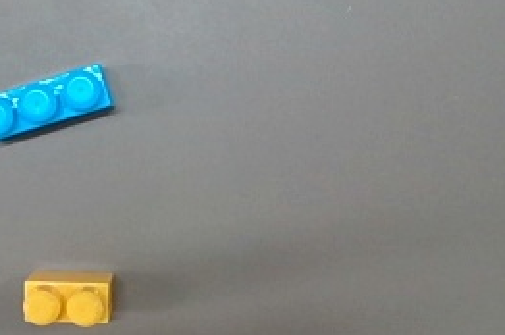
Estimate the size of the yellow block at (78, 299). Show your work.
Real span ≈ 6.1 cm
Edges: (26, 299), (110, 299)
Span in the image = 110 − 26 = 84 px
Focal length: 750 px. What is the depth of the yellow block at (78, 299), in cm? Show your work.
Distance from the camera = focal length × real span / span in the image = 750 × 6.1 / 84 = 54.5 cm
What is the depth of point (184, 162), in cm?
57.0
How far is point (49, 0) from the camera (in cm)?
55.6
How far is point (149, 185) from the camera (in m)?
0.574
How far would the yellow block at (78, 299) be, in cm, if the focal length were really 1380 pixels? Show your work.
Distance from the camera = focal length × real span / span in the image = 1380 × 6.1 / 84 = 100.2 cm
